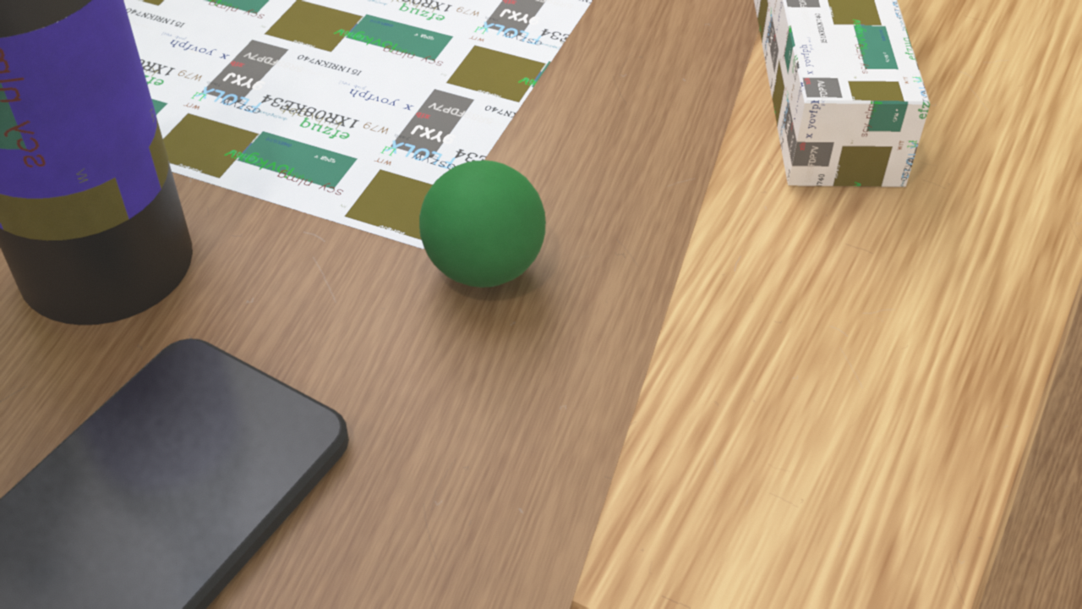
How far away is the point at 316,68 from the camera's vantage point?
0.514 m

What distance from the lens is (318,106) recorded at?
1.630 ft

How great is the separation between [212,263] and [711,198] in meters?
0.182

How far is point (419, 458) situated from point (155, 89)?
0.710 ft

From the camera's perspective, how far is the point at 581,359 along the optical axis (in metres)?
0.409

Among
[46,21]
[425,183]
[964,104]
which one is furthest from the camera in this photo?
[964,104]

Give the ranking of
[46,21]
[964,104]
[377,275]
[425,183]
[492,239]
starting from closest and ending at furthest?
1. [46,21]
2. [492,239]
3. [377,275]
4. [425,183]
5. [964,104]

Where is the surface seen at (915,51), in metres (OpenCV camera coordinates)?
(0.158, -0.107, 0.525)

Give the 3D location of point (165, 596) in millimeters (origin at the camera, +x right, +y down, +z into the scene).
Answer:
(-103, 80, 341)

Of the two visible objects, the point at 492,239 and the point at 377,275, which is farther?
the point at 377,275

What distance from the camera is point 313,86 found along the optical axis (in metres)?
0.505

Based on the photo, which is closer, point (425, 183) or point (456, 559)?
point (456, 559)

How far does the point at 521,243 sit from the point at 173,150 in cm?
15.8

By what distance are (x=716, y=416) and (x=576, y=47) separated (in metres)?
0.198

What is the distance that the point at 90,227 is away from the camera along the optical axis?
388 millimetres

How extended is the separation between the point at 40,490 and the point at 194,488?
45 millimetres

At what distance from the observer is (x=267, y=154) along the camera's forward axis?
47.7 cm

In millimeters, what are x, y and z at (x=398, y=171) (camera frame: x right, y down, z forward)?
(-54, -50, 471)

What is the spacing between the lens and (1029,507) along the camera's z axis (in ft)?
4.718

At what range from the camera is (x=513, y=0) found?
0.547 m

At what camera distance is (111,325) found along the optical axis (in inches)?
16.46

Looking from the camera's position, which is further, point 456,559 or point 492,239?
point 492,239

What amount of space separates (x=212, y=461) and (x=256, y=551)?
32mm
